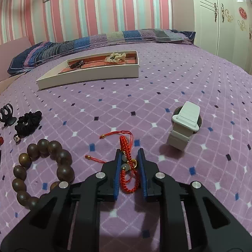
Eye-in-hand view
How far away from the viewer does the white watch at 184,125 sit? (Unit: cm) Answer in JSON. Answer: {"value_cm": 10.0}
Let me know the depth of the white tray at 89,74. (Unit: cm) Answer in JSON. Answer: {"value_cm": 28.3}
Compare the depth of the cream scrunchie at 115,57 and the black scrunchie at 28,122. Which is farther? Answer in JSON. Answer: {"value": "cream scrunchie"}
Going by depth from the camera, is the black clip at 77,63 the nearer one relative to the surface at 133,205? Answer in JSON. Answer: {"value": false}
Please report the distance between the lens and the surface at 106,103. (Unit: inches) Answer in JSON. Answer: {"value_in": 7.8}
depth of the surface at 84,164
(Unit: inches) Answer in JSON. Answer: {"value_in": 4.7}
